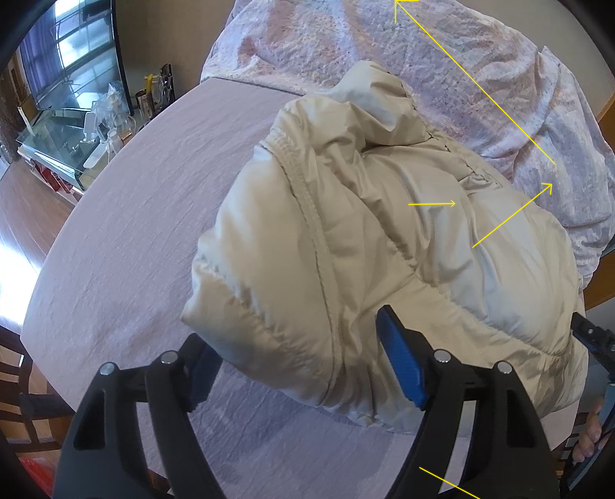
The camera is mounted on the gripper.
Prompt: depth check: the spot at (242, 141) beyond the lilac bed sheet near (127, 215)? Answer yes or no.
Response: Yes

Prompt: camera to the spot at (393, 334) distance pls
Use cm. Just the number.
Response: 8.9

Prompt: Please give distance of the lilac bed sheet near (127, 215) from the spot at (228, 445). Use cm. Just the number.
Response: 21.4

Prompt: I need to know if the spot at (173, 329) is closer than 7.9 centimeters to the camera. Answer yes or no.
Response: No

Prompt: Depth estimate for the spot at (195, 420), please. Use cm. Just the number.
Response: 12.2

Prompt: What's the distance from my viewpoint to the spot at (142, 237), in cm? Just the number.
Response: 17.0

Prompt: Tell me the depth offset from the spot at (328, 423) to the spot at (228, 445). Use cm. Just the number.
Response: -2.3

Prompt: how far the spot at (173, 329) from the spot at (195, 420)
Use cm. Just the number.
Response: 7.1

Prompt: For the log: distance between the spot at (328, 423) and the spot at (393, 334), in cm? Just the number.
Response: 11.0

